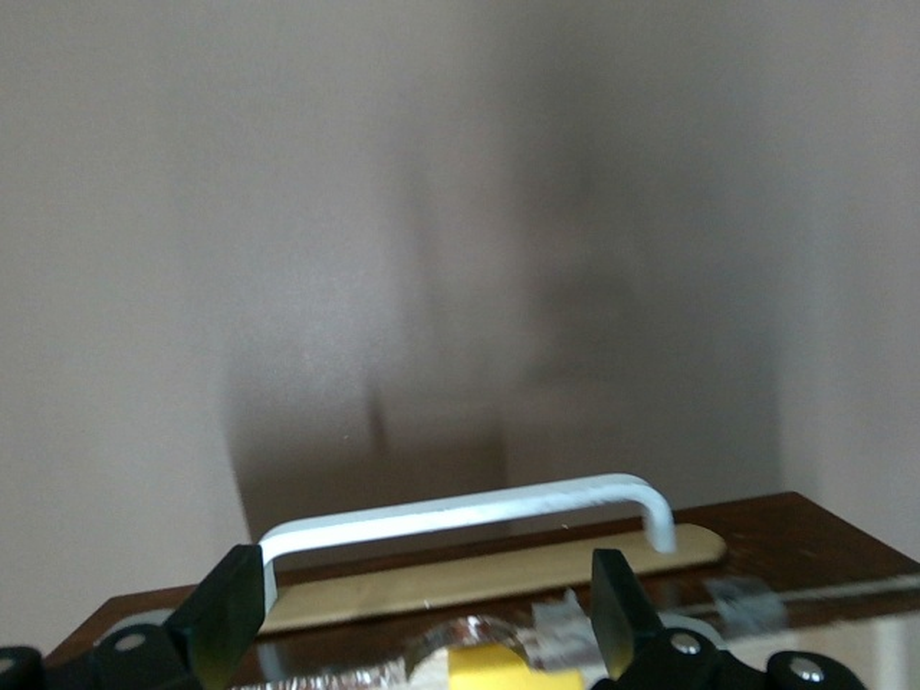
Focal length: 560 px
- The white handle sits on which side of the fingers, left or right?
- right
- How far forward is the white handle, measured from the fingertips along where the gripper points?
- 51 mm
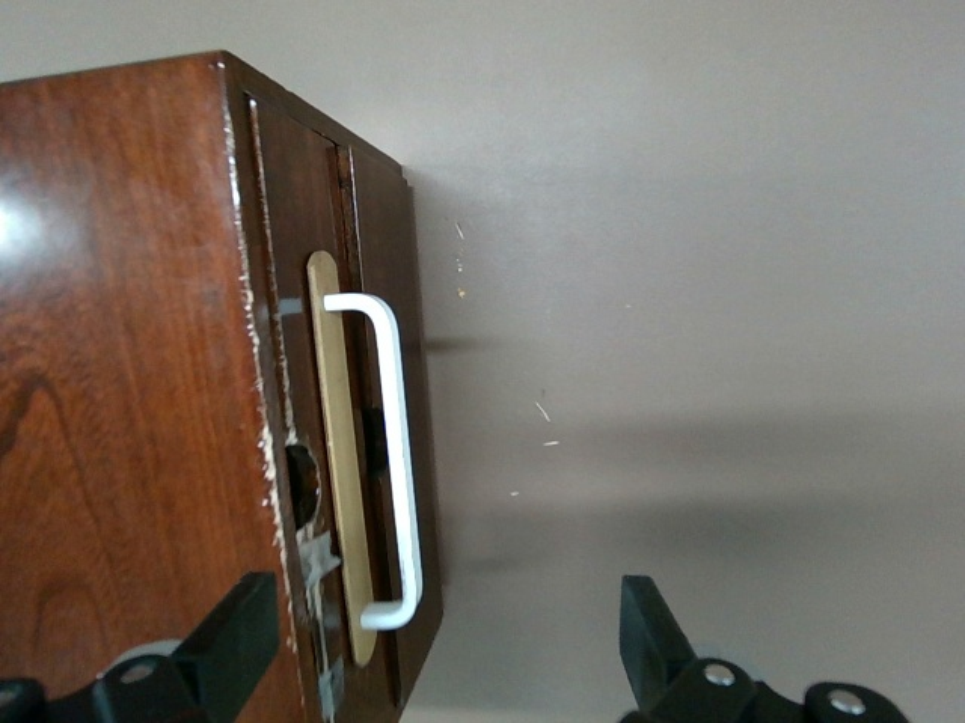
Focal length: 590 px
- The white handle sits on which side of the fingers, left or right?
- left
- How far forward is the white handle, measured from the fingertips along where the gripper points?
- 110 mm
